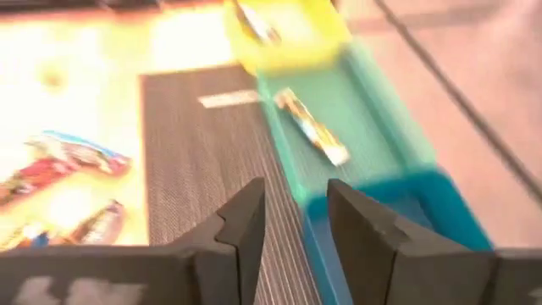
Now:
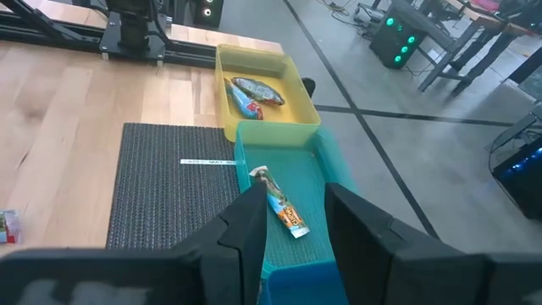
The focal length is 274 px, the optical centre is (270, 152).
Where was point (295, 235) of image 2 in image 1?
[334, 159]
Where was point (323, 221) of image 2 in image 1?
[363, 140]
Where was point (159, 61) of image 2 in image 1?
[160, 2]
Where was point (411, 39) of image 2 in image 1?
out of view
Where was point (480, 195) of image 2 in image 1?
out of view
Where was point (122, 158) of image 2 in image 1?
[144, 108]
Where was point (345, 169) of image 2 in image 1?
[383, 78]
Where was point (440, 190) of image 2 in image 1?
[506, 94]
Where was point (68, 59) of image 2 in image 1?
[71, 20]
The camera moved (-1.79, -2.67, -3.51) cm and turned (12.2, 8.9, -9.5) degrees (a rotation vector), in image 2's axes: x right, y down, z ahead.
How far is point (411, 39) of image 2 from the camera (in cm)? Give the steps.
In image 1: out of view, so can't triangulate
Depth by eye ≈ 309.0 cm
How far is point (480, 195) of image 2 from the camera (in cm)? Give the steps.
In image 1: out of view, so can't triangulate
Depth by eye ≈ 206.8 cm
